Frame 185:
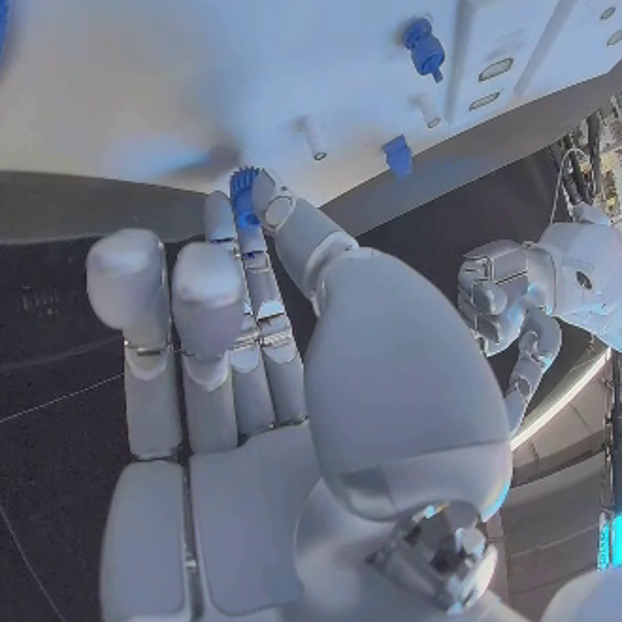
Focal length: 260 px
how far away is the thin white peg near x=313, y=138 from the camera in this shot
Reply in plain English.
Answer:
I'd estimate 4.7 in.
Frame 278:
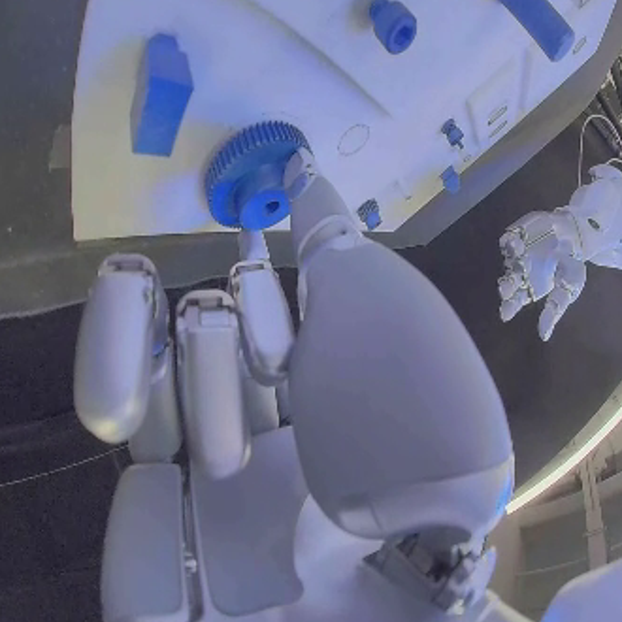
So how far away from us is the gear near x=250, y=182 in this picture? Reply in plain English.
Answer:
4.3 in from the camera.
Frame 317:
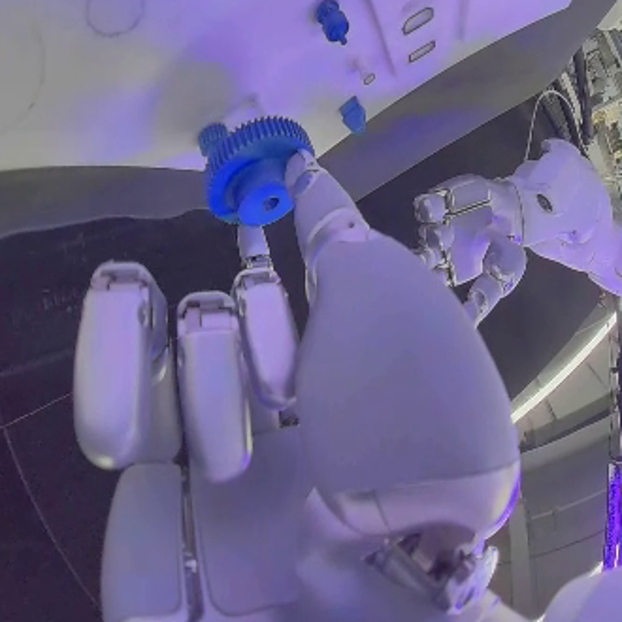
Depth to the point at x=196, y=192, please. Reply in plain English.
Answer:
The point at x=196, y=192 sits about 9.0 in away.
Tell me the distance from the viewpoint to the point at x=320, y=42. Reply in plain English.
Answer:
Close to 4.7 in.
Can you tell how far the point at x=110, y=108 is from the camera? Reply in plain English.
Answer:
3.5 in.
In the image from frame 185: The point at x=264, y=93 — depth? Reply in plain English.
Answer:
About 3.5 in.
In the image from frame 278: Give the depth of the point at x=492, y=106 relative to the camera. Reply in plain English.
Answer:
That's 6.1 in.
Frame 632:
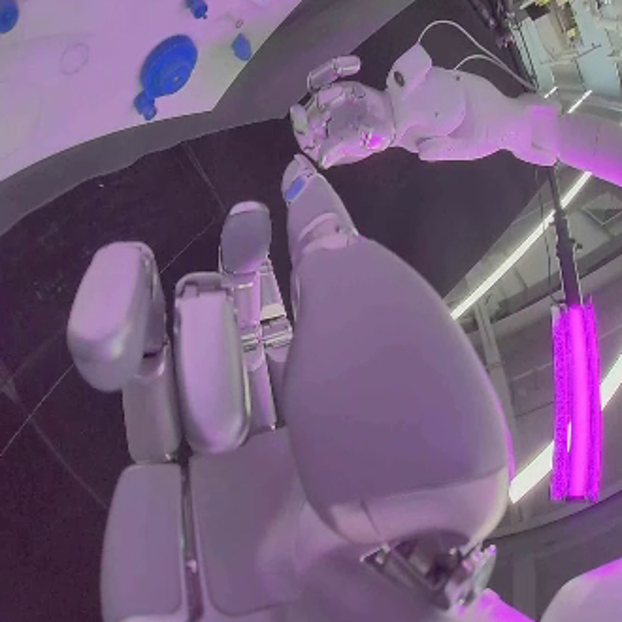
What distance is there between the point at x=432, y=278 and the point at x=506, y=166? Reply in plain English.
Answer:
roughly 26.5 in
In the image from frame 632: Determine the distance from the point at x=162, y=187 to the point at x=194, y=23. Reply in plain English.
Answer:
I get 29.0 in.
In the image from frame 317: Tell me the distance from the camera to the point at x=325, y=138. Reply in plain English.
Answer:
Its depth is about 9.8 in.
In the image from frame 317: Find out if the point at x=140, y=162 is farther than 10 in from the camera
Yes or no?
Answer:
No
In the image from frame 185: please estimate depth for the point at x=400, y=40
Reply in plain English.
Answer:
I'd say 3.1 in.
